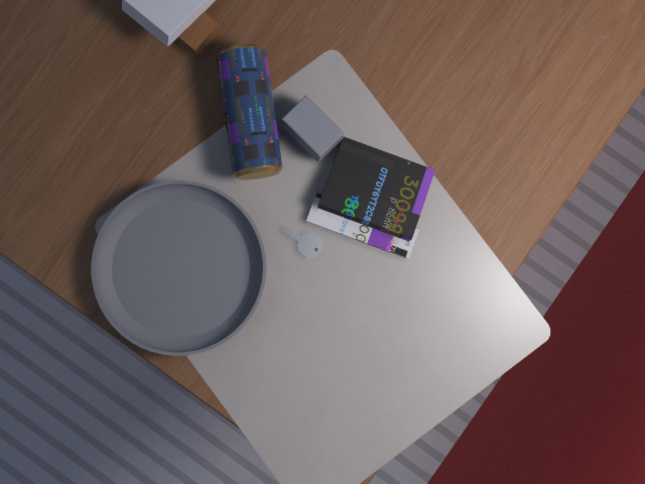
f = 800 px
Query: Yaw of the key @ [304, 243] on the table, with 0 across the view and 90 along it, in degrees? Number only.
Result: 34
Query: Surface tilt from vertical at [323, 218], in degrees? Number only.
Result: 90
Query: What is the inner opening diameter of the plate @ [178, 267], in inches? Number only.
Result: 6.9
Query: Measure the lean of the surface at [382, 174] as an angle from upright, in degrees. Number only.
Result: 81
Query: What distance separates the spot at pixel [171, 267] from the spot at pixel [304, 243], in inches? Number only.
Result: 5.7
